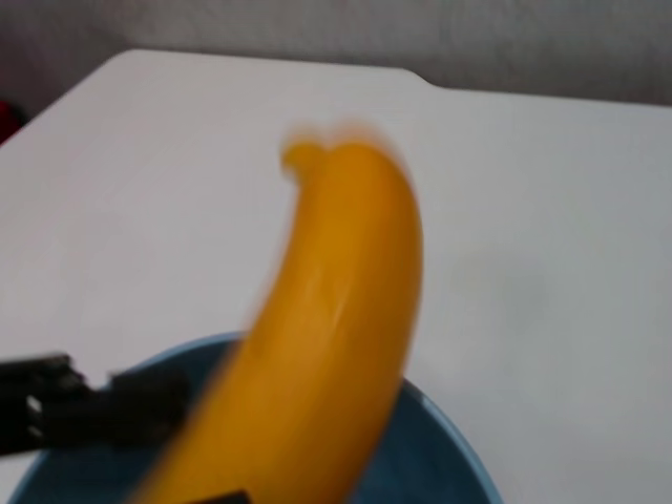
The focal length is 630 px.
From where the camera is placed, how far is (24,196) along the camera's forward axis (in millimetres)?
550

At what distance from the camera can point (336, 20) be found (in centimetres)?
57.0

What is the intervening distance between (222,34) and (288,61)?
8.5 cm

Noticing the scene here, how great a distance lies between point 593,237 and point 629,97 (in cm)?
17.6

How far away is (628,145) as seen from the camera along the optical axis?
424mm

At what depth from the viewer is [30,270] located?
0.47 metres

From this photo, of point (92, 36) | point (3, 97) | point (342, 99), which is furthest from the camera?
point (3, 97)

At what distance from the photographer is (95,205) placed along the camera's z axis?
512 mm

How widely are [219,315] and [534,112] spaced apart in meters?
0.27

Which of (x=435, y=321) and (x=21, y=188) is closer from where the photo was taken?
(x=435, y=321)

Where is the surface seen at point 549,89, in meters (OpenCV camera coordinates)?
(0.169, -0.134, 0.524)

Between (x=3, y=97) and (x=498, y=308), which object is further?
(x=3, y=97)

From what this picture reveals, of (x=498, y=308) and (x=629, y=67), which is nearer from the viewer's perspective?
(x=498, y=308)

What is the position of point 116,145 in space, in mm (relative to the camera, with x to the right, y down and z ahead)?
(-201, -96, 568)

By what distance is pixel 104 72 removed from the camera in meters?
0.71

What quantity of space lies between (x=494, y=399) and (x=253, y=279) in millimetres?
168

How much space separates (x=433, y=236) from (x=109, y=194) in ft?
0.89

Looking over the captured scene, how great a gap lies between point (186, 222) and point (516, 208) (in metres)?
0.24

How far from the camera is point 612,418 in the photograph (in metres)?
0.31

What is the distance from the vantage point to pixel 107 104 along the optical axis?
0.63m

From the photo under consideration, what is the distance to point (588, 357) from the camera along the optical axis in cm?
33.1

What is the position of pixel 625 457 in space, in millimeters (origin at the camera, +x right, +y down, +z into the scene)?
(130, 94, 295)

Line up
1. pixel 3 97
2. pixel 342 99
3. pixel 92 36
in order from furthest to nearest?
pixel 3 97, pixel 92 36, pixel 342 99
